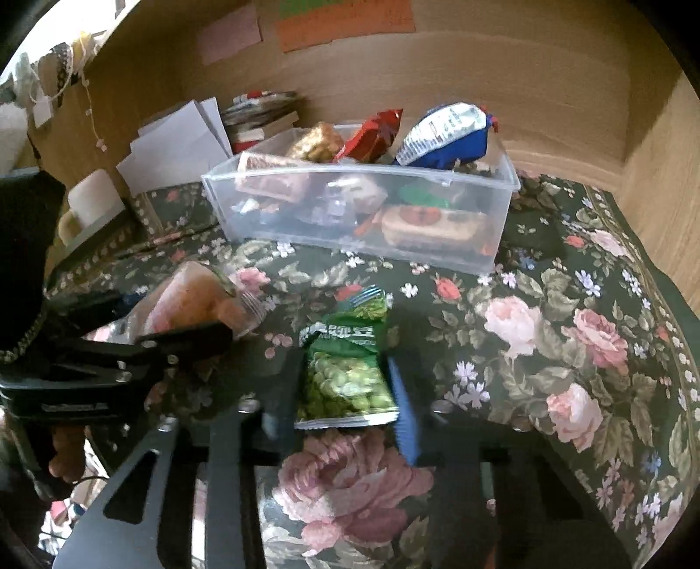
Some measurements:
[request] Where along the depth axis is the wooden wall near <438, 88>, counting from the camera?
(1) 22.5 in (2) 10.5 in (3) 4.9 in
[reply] 2
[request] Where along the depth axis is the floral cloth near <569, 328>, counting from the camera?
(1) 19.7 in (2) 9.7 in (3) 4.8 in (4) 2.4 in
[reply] 3
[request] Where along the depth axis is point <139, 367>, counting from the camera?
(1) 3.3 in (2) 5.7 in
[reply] 1
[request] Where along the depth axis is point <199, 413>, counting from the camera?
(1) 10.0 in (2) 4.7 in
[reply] 2
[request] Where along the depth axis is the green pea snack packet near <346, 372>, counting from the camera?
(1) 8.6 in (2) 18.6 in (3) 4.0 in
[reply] 3
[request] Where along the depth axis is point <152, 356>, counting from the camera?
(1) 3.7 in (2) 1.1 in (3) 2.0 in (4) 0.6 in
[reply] 1
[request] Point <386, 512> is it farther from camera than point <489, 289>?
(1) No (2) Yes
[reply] 1
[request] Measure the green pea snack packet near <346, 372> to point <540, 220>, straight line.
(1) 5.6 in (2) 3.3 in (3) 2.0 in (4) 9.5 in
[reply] 4
